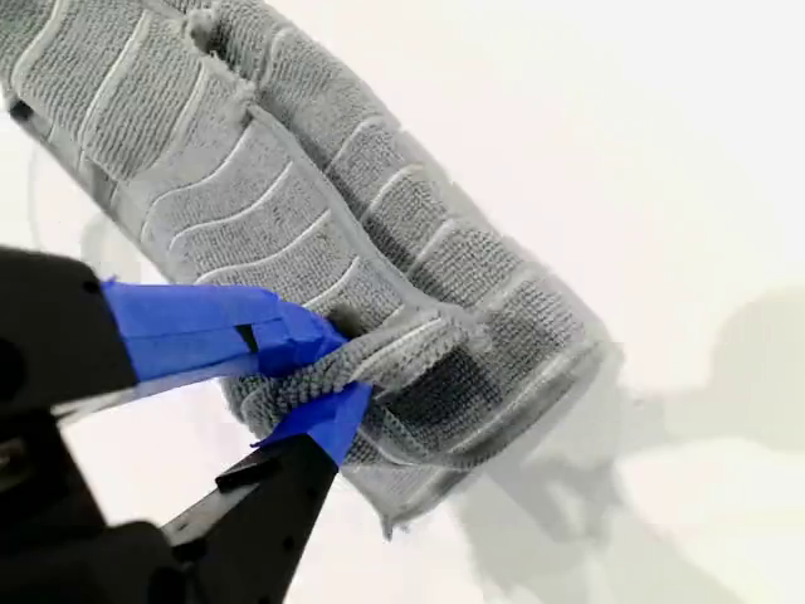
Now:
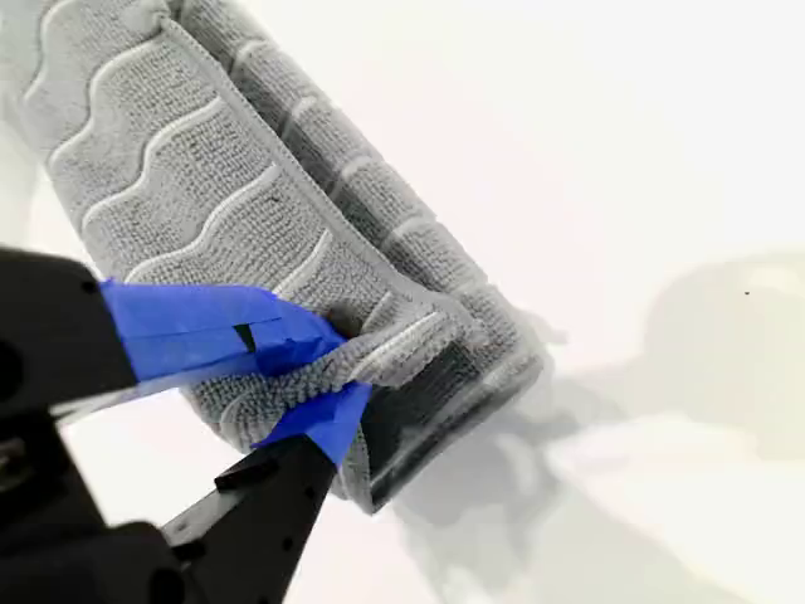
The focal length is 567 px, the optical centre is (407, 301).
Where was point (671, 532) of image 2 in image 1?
out of view
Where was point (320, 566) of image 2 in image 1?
out of view
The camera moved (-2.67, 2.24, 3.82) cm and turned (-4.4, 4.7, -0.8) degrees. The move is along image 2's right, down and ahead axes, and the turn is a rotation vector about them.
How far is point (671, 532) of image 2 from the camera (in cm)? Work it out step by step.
Match in image 1: out of view, so can't triangulate
Depth ≈ 18.0 cm
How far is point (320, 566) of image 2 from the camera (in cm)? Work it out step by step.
Match in image 1: out of view, so can't triangulate
Depth ≈ 25.1 cm
